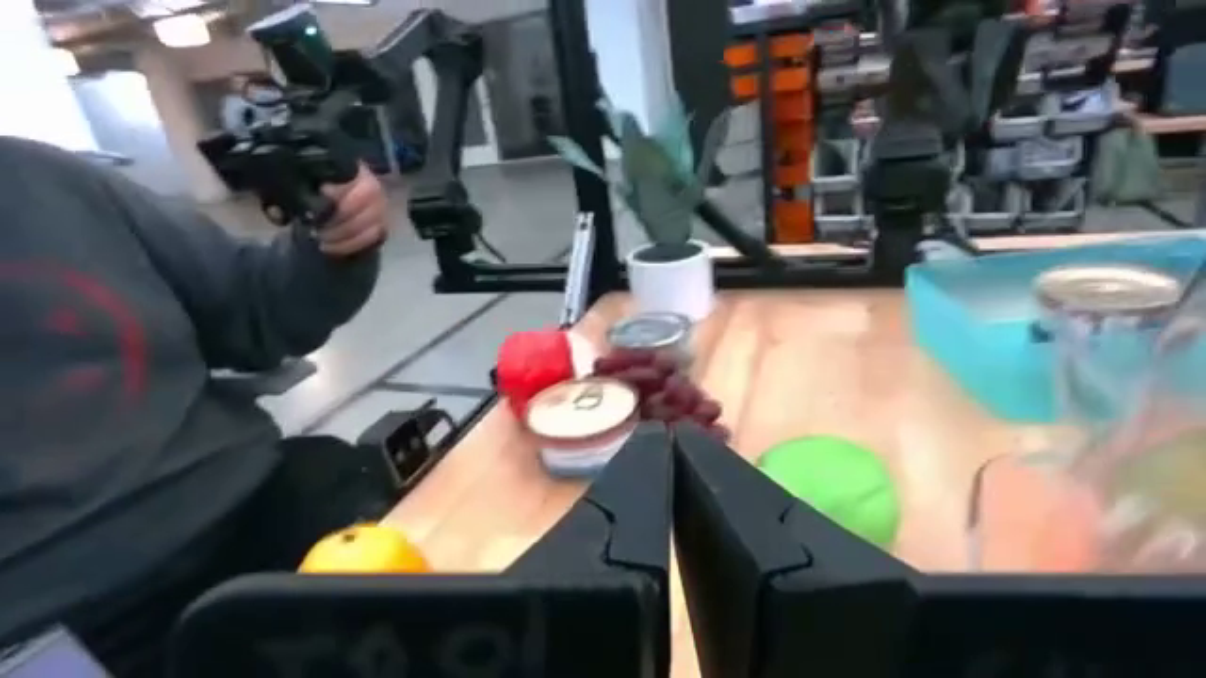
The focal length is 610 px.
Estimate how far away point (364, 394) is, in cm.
263.4
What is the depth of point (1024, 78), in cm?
40.1
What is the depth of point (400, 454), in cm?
45.3
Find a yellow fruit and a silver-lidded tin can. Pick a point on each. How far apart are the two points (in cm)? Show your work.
Yellow fruit: at (366, 548), depth ≈ 30.4 cm
Silver-lidded tin can: at (651, 330), depth ≈ 58.7 cm
Difference in the image plane ≈ 20.0 cm
Depth difference = 58.7 − 30.4 = 28.3 cm
Straight-line distance = √(difference in the image plane² + depth difference²) = √(20.0² + 28.3²) = 34.7 cm
